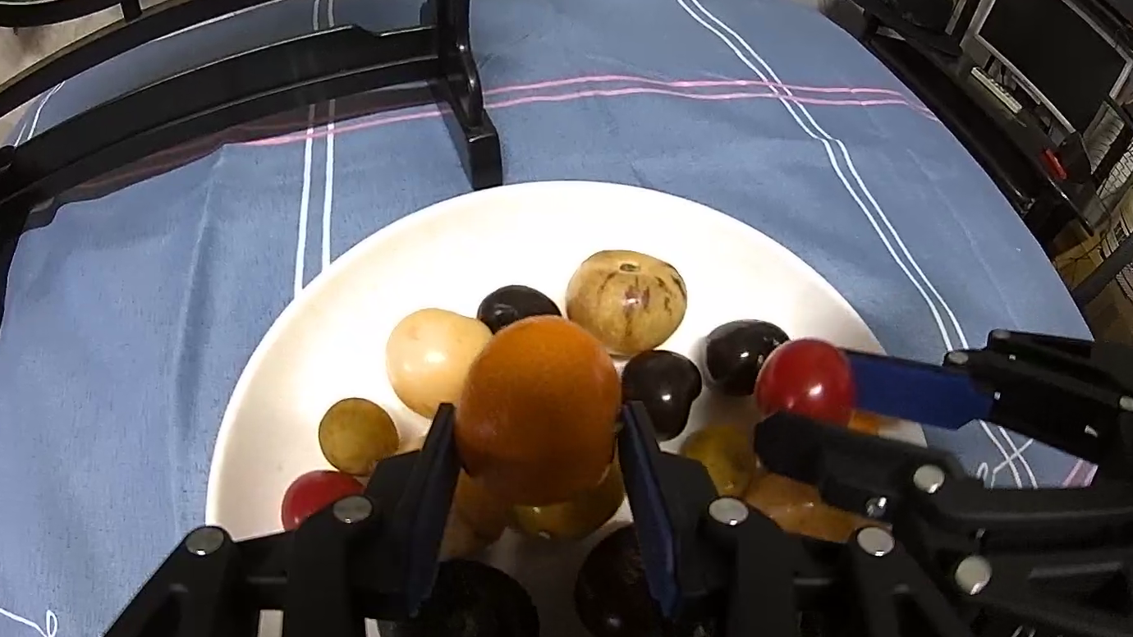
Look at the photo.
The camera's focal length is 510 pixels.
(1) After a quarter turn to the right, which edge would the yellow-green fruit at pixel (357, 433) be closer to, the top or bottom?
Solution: Top
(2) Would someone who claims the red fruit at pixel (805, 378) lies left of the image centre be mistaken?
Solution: Yes
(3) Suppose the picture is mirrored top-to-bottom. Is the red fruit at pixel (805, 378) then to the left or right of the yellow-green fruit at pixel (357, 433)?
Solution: Right
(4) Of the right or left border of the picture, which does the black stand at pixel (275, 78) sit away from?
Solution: Right
